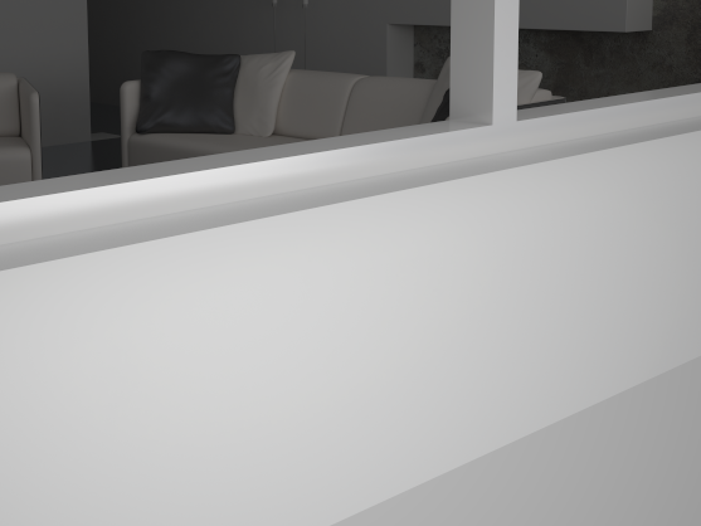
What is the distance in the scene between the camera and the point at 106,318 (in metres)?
2.05

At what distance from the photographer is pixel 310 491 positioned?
2539 mm

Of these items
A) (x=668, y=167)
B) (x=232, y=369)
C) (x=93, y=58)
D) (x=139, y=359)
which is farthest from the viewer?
(x=93, y=58)

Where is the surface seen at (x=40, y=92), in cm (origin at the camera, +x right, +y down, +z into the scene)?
(-223, -122, 777)

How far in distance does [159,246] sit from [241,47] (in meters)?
7.02

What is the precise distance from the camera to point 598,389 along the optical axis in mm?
3347

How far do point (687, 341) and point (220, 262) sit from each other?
198 cm

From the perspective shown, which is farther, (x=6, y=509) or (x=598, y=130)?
(x=598, y=130)

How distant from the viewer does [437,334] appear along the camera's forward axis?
277cm

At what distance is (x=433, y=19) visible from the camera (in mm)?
7460

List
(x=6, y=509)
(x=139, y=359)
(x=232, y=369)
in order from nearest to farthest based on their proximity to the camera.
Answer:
(x=6, y=509), (x=139, y=359), (x=232, y=369)

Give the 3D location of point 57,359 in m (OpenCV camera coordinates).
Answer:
(-0.53, 0.17, 1.99)

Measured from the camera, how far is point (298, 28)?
8379 millimetres

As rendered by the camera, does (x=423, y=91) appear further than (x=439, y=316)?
Yes

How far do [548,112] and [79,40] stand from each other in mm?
6113

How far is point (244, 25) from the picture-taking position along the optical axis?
8816 mm

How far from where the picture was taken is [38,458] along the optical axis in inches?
78.8

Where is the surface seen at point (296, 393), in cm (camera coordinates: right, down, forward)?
(-12, 28, 245)

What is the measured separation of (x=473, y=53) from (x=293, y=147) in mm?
505

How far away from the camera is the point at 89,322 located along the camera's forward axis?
79.7 inches

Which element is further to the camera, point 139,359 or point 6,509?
point 139,359

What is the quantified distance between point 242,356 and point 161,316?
239 mm

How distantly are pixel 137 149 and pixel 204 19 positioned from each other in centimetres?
358
